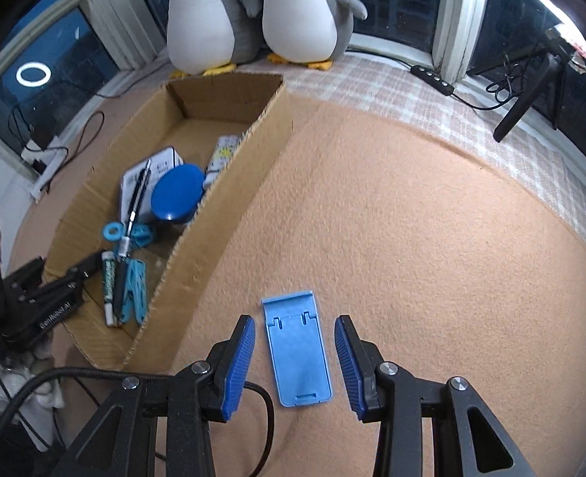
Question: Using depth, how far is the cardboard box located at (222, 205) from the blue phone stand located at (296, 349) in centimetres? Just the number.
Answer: 10.7

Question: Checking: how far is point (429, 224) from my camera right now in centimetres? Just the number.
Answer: 17.5

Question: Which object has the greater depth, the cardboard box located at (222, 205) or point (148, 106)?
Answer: point (148, 106)

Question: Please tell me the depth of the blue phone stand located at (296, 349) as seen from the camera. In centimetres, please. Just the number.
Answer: 14.8

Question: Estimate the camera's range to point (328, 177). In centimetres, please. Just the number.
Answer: 19.6

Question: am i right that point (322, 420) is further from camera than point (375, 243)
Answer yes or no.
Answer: No.

